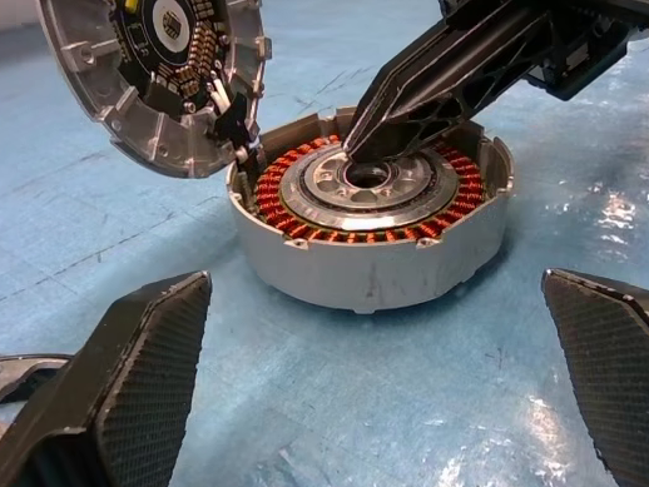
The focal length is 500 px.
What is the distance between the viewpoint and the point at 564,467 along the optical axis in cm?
10.9

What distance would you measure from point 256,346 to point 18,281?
0.335 ft

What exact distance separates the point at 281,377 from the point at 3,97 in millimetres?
350

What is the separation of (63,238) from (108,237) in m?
0.020

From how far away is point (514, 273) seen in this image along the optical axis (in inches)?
6.42

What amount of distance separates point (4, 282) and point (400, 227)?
0.489 feet

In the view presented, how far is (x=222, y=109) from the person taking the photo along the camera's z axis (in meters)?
0.168

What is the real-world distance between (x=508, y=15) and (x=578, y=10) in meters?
0.021

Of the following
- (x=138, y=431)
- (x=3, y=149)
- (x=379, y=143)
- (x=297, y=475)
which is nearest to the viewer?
(x=138, y=431)

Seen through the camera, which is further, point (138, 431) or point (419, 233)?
point (419, 233)

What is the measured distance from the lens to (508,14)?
151 mm

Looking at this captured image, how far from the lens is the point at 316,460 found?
11.7 centimetres

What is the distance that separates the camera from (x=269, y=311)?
0.160m

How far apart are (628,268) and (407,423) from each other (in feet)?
0.315

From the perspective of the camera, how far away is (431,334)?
0.145m

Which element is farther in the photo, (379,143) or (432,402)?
(379,143)

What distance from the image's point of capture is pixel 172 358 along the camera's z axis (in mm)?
84

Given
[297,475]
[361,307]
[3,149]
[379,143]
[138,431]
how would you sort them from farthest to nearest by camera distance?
[3,149], [379,143], [361,307], [297,475], [138,431]

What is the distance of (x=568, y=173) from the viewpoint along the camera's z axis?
21.2 cm

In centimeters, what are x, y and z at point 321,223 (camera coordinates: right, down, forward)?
(-0.1, -0.6, 15.0)

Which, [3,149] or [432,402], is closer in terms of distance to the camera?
[432,402]

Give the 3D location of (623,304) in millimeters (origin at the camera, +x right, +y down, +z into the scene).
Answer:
(48, 10, 77)

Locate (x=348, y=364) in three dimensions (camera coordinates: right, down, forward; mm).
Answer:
(7, 35, 139)
